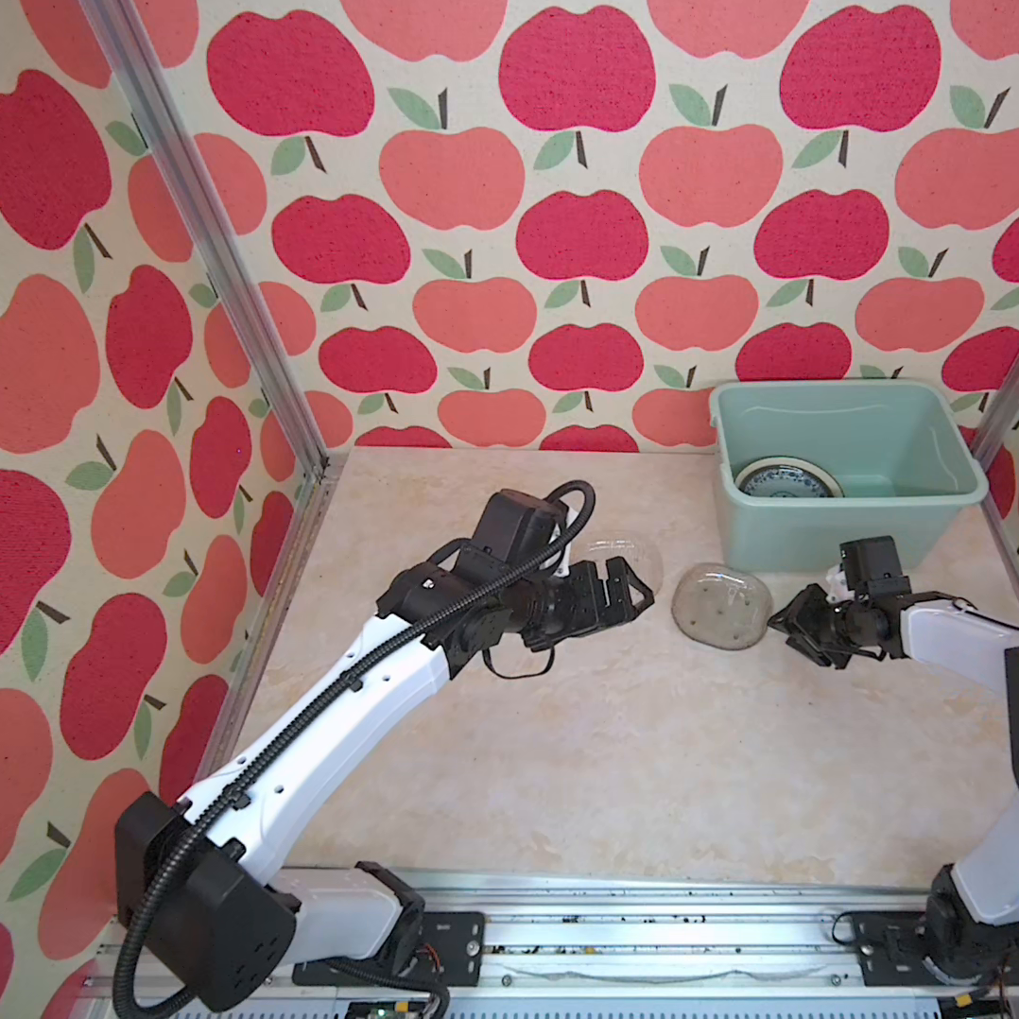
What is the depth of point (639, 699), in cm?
94.7
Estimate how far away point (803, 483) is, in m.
1.132
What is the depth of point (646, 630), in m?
1.016
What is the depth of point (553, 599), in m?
0.643
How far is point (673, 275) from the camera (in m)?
1.019
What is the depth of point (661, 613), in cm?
103.3
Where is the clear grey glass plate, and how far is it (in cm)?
(717, 605), 104.7 cm
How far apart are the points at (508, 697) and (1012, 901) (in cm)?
60.9
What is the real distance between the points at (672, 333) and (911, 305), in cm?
36.1
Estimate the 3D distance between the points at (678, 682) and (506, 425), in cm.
54.5
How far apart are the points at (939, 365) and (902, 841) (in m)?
0.734
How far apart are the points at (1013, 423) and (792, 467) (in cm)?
39.1
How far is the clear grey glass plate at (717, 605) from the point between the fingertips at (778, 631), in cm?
10.6
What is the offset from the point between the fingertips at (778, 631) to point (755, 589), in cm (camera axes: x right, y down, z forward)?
-1.7, -5.3, 7.1
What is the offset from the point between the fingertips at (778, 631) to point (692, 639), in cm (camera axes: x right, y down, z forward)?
-12.0, 1.2, 1.0
